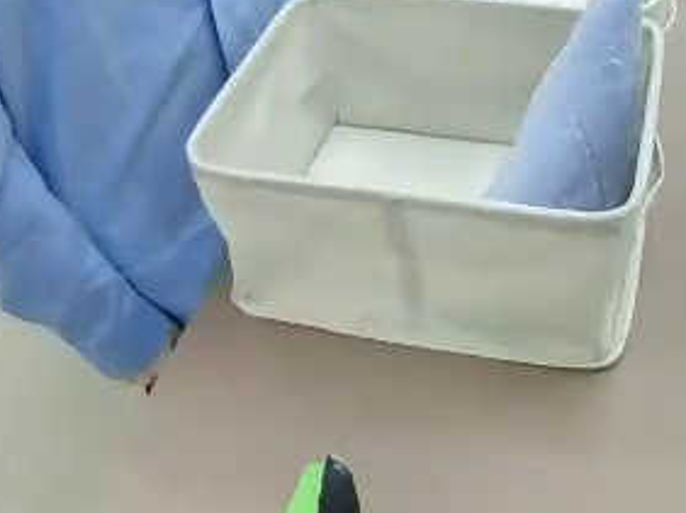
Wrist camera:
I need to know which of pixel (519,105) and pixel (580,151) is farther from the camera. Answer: Pixel (519,105)
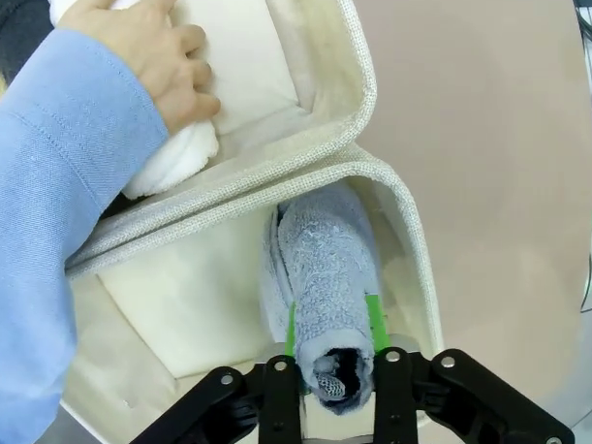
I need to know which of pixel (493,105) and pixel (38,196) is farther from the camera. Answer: Pixel (493,105)
